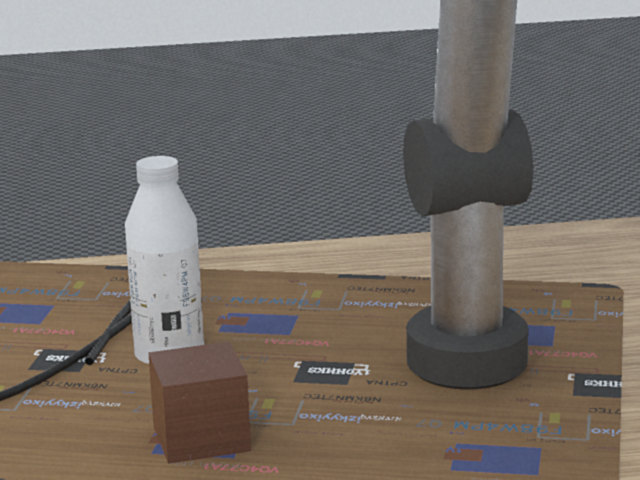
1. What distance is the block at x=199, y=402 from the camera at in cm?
115 centimeters.
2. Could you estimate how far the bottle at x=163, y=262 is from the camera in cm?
127 centimeters.
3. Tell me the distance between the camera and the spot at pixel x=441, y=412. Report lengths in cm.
121 centimeters.
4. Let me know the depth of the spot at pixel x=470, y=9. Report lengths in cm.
114 centimeters.
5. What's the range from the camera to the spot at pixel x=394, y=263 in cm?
148 centimeters.
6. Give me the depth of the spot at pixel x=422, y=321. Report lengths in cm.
127 centimeters.
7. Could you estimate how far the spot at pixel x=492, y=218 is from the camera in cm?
122 centimeters.
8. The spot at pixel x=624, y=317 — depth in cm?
136 centimeters.
